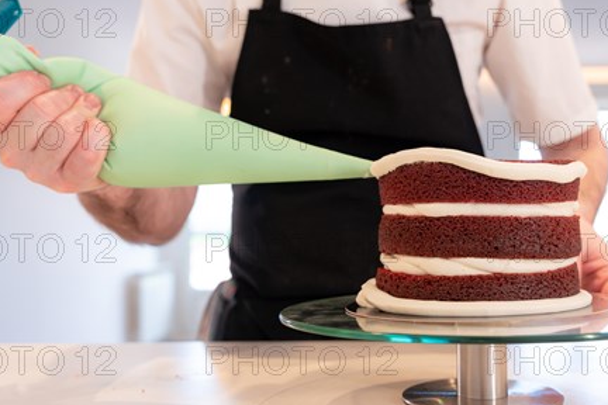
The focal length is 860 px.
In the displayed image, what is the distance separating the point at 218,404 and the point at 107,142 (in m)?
0.28

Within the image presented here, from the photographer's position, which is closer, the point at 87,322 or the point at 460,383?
the point at 460,383

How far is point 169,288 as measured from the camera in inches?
273

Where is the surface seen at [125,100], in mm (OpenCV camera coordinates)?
(-174, -100, 850)

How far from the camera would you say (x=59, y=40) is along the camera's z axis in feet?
14.9

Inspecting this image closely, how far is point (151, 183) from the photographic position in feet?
2.89

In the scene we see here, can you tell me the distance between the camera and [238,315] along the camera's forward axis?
1.41 meters

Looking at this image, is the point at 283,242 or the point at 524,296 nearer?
the point at 524,296

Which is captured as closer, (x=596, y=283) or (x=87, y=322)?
(x=596, y=283)

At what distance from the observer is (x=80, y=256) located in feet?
16.7

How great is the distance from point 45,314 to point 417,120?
11.6 feet

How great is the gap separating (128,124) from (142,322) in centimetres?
555

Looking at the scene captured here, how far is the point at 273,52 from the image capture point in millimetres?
1358

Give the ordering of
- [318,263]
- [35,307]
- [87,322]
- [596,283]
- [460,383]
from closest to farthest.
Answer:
[460,383], [596,283], [318,263], [35,307], [87,322]

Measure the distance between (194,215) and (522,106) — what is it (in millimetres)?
5384

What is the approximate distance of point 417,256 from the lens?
0.87 metres

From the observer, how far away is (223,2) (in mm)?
1424

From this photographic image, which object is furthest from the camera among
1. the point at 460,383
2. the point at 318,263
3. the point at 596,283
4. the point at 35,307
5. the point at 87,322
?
the point at 87,322

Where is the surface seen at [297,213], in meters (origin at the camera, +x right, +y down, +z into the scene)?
(-0.01, 0.02, 1.34)

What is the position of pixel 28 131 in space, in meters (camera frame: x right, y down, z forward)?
(-0.28, -0.07, 0.88)

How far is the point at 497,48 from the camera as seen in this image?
1426mm

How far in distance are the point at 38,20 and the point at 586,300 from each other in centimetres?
352

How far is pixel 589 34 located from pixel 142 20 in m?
3.56
